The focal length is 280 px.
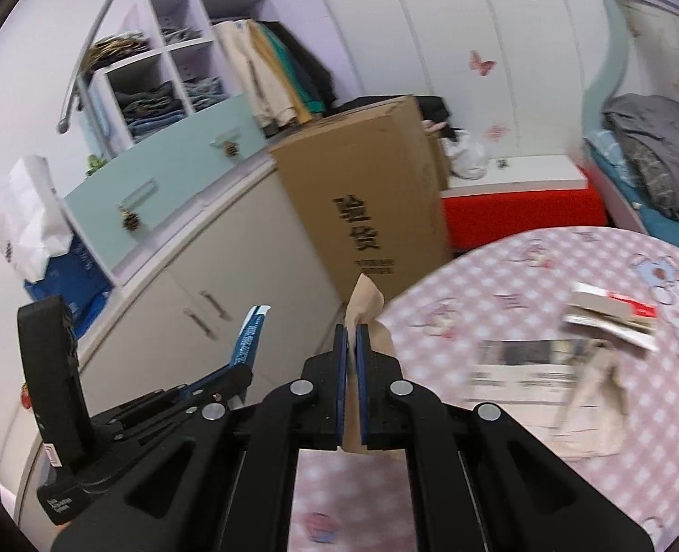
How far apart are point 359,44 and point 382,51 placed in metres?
0.12

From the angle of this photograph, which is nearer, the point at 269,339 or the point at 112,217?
the point at 112,217

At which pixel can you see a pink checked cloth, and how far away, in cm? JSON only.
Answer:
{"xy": [510, 309], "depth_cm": 24.4}

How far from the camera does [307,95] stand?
92.1 centimetres

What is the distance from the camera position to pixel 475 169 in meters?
1.08

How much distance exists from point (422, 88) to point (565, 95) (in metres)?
0.74

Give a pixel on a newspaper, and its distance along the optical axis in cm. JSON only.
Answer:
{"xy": [519, 369], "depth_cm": 19.3}

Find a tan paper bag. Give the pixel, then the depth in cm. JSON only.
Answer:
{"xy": [366, 300], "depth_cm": 13.2}

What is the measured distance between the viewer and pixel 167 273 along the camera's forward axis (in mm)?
611

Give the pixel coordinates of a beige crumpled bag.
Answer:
(596,415)

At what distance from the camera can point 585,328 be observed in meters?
0.18

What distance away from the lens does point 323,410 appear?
0.08m

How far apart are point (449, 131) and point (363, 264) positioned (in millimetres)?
709

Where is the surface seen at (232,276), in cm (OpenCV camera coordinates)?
(-31.6, 0.4, 79.2)

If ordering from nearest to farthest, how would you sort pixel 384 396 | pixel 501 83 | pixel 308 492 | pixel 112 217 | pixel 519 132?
pixel 384 396 → pixel 308 492 → pixel 112 217 → pixel 501 83 → pixel 519 132

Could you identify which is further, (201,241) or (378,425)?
(201,241)

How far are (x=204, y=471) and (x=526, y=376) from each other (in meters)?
0.23

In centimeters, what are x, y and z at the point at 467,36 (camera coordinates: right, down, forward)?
(56.5, -106.5, 81.8)

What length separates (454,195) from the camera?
1103 millimetres

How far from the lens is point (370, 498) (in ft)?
0.54

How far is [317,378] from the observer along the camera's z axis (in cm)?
9.0
